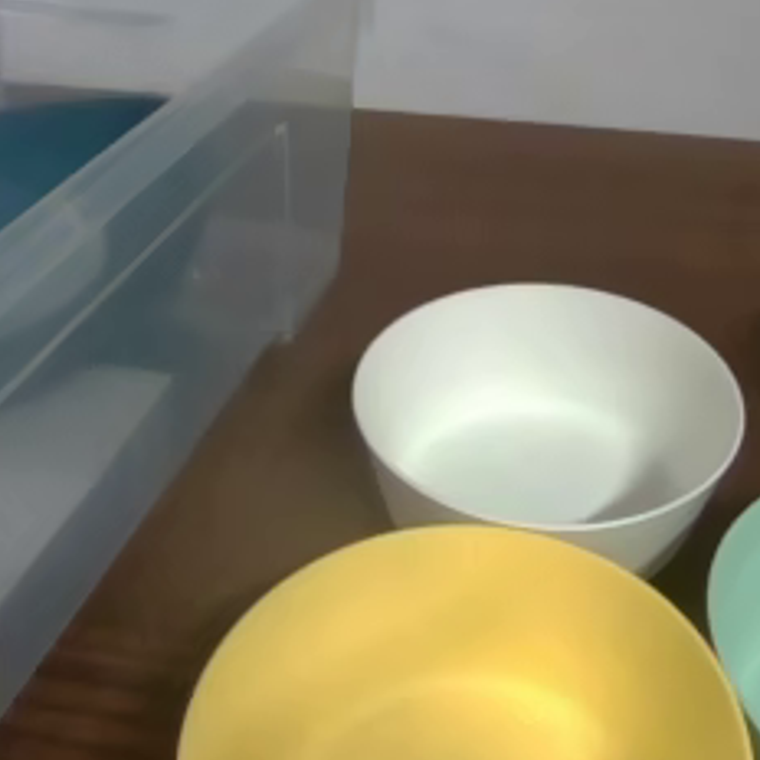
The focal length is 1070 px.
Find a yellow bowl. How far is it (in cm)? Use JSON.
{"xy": [460, 683], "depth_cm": 27.9}
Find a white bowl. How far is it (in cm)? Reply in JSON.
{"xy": [548, 401], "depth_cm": 38.0}
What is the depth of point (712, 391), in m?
0.339
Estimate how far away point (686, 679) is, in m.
0.246
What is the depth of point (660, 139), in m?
0.613
